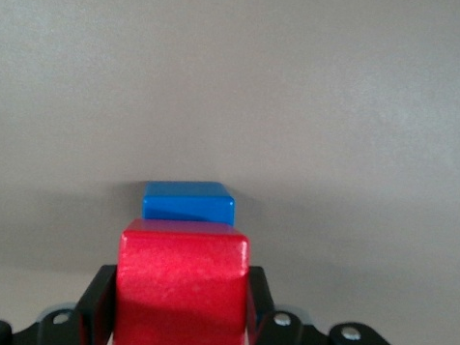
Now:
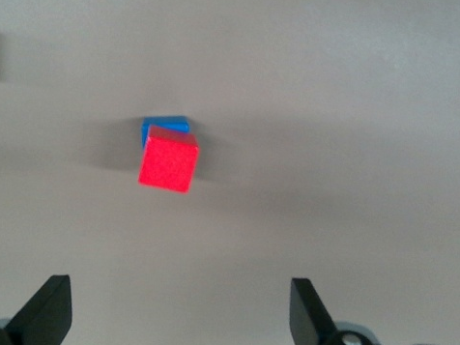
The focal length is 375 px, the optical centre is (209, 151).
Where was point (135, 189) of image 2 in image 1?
hidden
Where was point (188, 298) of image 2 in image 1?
out of view
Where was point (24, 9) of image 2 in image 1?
out of view
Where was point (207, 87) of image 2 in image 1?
[260, 134]
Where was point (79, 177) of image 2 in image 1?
[17, 286]
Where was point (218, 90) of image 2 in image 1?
[280, 141]
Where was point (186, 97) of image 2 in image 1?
[222, 149]
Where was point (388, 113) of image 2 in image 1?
out of view
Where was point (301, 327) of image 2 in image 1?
on the gripper
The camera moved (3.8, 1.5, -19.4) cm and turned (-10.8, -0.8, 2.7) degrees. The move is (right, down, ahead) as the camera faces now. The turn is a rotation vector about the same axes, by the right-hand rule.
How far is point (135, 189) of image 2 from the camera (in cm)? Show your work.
Same point in image 1: hidden, so can't triangulate
Estimated depth ≈ 46.1 cm
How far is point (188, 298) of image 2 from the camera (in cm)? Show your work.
Same point in image 1: out of view, so can't triangulate
Estimated depth ≈ 51.2 cm
